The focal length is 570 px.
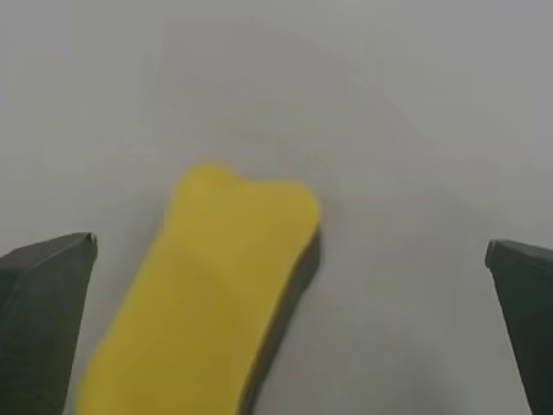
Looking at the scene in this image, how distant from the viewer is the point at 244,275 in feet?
0.391

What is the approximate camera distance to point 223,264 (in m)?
0.122

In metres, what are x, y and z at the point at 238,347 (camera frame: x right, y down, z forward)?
(-0.008, 0.028, 0.111)

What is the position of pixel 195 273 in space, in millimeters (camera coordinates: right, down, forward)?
(-18, 14, 123)

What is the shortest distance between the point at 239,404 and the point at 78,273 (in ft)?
0.133

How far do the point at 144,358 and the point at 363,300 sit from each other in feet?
0.156

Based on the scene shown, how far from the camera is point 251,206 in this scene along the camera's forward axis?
0.129 m

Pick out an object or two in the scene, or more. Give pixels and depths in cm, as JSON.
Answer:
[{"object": "small yellow sponge", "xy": [199, 350], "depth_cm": 11.4}]

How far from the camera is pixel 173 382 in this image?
111 millimetres

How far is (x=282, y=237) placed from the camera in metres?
0.122

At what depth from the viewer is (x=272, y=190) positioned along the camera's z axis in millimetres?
129

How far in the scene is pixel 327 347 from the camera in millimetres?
117

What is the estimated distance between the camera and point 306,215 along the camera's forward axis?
12.3 centimetres

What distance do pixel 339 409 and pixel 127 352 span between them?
0.045m

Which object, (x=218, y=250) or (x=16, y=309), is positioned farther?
(x=218, y=250)

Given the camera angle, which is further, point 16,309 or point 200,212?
point 200,212
